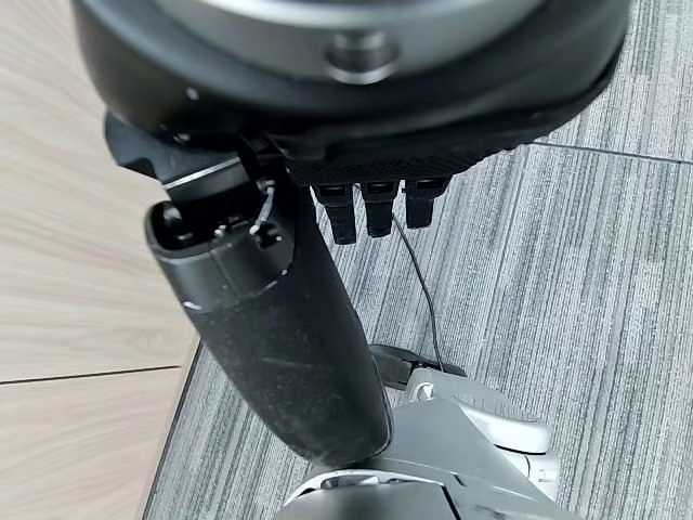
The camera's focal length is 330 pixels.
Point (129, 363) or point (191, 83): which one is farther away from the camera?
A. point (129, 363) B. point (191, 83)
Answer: A.
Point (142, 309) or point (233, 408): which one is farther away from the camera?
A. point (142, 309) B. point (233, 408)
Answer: B.
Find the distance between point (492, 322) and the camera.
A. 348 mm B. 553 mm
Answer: B.
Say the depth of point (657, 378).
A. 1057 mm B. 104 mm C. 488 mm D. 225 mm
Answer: C.
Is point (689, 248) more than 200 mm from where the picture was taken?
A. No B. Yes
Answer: B.
